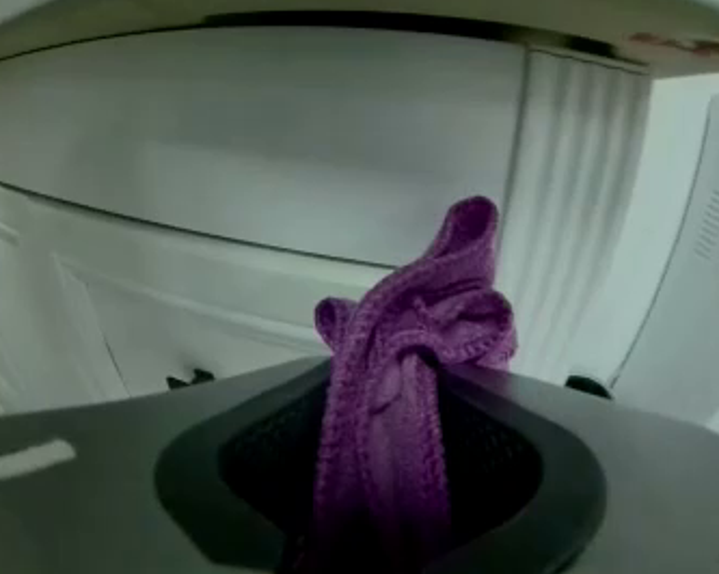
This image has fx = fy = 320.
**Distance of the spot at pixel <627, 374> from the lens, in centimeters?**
62.8

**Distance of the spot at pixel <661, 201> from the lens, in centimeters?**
46.0

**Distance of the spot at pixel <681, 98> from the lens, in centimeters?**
35.3

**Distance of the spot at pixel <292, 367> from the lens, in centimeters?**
10.2

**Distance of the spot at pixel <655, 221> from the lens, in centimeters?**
48.1

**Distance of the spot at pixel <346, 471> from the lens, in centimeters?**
9.1

